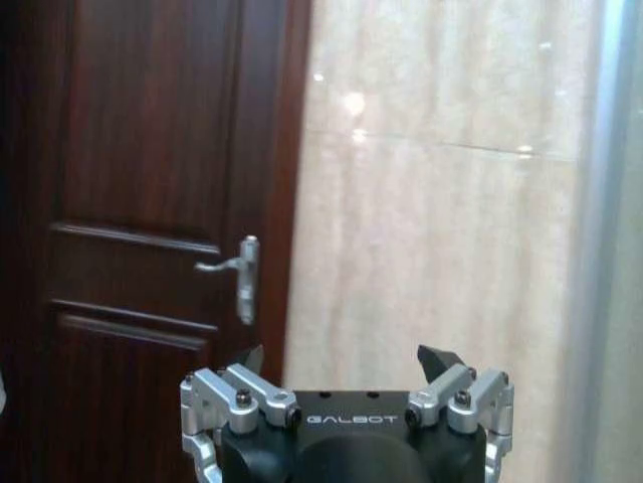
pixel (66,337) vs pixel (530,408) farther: Pixel (66,337).
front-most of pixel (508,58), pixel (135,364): Pixel (508,58).
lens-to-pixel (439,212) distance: 60.7 cm.
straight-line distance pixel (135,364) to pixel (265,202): 45.3 cm.
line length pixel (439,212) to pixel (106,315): 80.9 cm.
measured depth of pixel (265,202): 74.9 cm.
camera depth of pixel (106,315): 81.5 cm.
